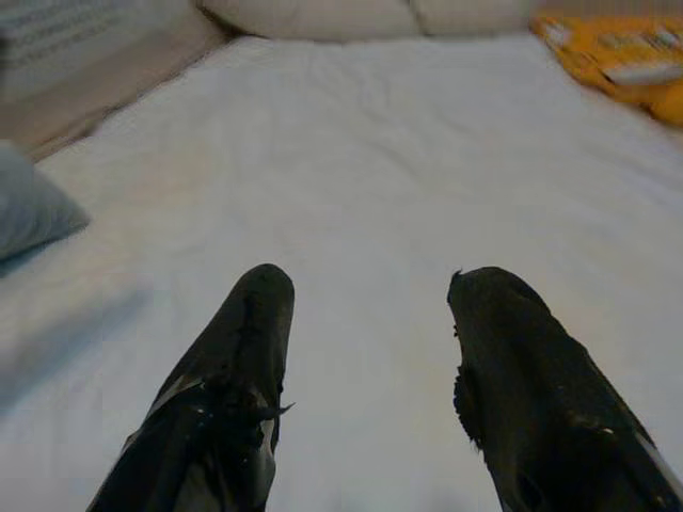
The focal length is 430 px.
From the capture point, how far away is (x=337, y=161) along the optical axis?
49.8 cm

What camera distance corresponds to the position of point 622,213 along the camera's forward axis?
40.0cm

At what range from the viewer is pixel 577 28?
0.84 m

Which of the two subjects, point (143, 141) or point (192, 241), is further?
point (143, 141)

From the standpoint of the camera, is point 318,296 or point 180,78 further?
point 180,78

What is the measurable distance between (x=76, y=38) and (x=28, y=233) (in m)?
0.41

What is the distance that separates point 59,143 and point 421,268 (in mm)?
517

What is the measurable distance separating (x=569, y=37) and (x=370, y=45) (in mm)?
371

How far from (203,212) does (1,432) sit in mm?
236

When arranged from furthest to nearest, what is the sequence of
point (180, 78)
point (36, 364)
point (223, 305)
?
point (180, 78) → point (36, 364) → point (223, 305)

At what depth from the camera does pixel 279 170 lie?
1.601 ft

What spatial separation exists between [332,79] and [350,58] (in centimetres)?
11.7

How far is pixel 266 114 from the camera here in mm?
612

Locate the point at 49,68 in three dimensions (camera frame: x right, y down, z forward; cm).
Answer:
(-40.9, -25.6, 59.9)

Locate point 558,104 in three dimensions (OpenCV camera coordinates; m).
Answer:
(0.303, -0.207, 0.601)

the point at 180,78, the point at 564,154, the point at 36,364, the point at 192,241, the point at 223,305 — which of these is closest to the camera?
the point at 223,305

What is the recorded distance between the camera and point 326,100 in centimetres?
64.6

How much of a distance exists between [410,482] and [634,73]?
0.63 m

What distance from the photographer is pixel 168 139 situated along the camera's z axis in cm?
56.5

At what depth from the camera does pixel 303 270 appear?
0.36m

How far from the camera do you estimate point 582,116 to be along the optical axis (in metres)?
0.57

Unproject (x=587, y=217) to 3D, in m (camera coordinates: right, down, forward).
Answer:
(0.227, -0.032, 0.398)

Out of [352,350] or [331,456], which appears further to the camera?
[352,350]
